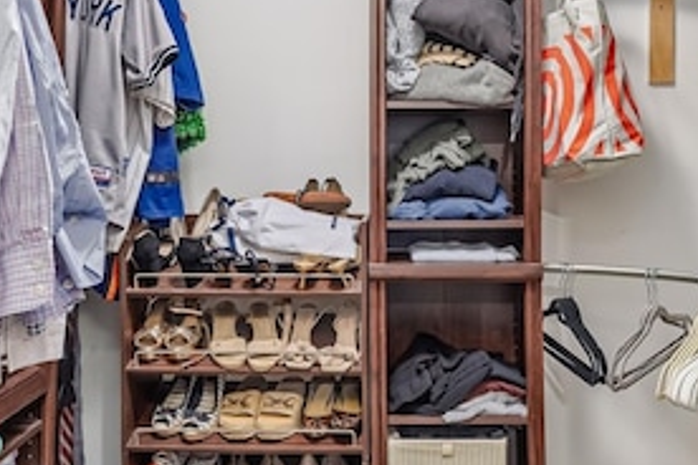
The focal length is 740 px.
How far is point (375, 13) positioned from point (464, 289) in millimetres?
778

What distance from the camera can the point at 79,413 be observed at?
213cm

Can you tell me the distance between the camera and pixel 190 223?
6.78 ft

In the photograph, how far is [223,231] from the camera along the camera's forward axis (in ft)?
6.24

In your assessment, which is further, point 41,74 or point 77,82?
point 77,82

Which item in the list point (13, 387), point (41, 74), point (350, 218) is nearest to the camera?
point (41, 74)

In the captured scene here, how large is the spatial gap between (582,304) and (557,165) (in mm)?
530

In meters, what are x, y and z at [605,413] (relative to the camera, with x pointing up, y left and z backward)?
(-0.51, -0.74, -2.15)

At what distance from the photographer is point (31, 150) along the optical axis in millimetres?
999

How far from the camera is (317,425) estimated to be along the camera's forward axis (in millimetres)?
1843

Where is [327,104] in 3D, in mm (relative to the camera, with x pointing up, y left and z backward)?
(373, 58, -2122)

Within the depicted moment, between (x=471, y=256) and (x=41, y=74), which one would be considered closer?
(x=41, y=74)

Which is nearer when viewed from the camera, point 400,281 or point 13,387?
point 13,387

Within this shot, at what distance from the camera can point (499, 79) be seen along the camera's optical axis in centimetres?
178

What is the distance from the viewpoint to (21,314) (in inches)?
42.1

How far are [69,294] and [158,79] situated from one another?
32.4 inches

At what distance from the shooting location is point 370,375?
71.9 inches

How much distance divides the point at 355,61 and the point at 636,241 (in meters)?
0.96

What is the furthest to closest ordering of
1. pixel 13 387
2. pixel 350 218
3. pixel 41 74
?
pixel 350 218, pixel 13 387, pixel 41 74

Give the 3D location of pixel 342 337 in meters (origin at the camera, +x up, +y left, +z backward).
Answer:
(-0.26, 0.01, -1.90)

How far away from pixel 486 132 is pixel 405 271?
480mm

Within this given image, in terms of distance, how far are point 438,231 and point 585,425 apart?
74 cm

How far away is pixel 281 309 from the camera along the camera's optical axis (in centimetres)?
195
